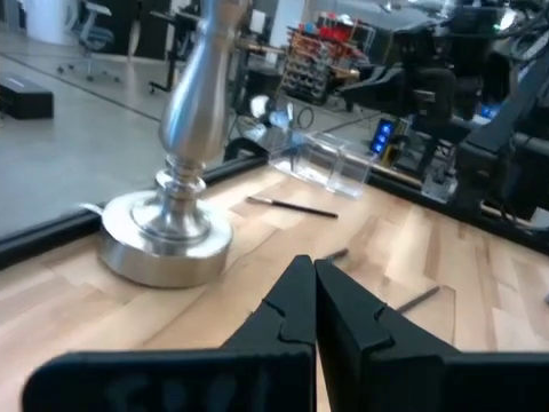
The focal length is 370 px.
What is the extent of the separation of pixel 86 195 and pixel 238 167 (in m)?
1.47

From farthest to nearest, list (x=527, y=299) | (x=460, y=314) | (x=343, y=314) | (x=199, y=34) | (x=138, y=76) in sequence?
(x=138, y=76) → (x=527, y=299) → (x=460, y=314) → (x=199, y=34) → (x=343, y=314)

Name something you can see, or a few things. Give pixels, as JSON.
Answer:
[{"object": "small clear container", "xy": [327, 164]}]

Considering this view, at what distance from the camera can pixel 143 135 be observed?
2.33m

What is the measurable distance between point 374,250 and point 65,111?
8.246 feet

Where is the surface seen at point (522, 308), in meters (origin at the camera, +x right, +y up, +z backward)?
(0.245, -0.101, -0.356)

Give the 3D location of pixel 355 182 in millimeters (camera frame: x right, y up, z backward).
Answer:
(110, 32, -502)

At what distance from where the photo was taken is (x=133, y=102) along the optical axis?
2.75 metres

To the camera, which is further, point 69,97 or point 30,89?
point 69,97

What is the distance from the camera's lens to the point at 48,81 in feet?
8.77

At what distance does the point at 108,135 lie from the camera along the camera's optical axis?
7.280ft

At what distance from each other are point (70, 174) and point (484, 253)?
6.070 ft

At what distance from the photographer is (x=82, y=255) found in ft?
0.91

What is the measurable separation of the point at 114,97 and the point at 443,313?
289.7 centimetres

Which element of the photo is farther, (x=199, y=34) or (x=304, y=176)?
(x=304, y=176)

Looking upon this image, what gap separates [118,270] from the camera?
0.887ft

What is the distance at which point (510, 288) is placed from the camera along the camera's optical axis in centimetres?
38.1

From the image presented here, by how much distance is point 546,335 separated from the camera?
1.080 feet
